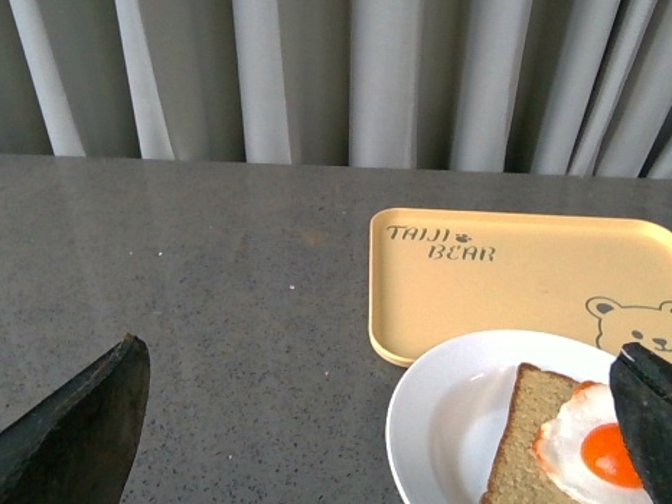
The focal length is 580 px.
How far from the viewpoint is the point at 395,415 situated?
0.36m

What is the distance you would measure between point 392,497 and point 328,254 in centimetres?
25.9

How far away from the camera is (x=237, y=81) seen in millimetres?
693

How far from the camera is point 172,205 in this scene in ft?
2.10

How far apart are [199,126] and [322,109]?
0.15 metres

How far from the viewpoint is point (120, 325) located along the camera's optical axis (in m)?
0.47

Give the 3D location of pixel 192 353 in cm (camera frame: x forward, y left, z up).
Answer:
(44.3, 11.1, -7.7)

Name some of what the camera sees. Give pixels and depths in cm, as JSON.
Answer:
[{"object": "plate", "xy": [441, 445], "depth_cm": 36.6}]

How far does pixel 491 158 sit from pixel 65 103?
51.0 cm

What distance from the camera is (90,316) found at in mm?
479

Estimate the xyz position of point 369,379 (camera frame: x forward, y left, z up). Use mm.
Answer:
(424, -25, -92)

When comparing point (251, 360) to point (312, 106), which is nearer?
point (251, 360)

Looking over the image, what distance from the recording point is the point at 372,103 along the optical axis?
2.165 ft

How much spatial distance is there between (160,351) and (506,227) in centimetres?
36.2

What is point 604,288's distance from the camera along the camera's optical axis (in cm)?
51.8

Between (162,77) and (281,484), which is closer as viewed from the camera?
(281,484)

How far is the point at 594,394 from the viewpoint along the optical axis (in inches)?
13.68

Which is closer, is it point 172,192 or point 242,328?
point 242,328
